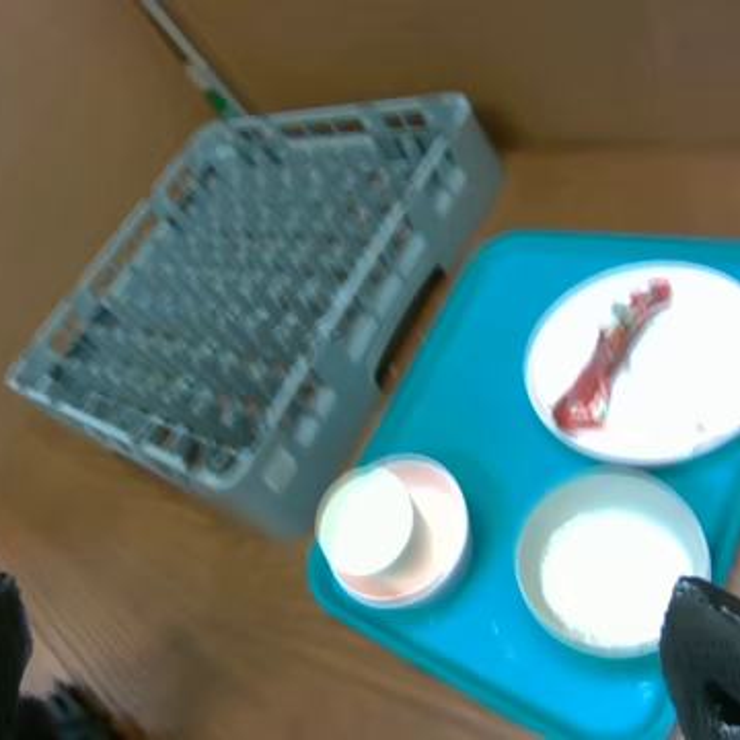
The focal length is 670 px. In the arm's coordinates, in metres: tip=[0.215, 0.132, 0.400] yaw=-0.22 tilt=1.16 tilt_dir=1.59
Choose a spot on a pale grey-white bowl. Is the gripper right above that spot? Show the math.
Pale grey-white bowl: at (615, 486)
Spot straight below the gripper: below the picture
Gap right in the picture ~ 0.017 m
Gap up in the picture ~ 0.193 m
Picture right, in the arm's axes = (cos(yaw), sin(yaw)) = (cos(-0.22), sin(-0.22)) = (0.976, -0.218)
Picture up, in the arm's axes = (-sin(yaw), cos(yaw)) = (0.218, 0.976)
Move = gap right * picture right + gap up * picture up = 0.017 * (0.976, -0.218) + 0.193 * (0.218, 0.976) = (0.059, 0.185) m
New position = tip + move = (0.215, 0.132) + (0.059, 0.185) = (0.274, 0.317) m
Distance to move = sqrt(0.059**2 + 0.185**2) = 0.194 m
Lined up (within 0.02 m)? 0.194 >= 0.02, so no
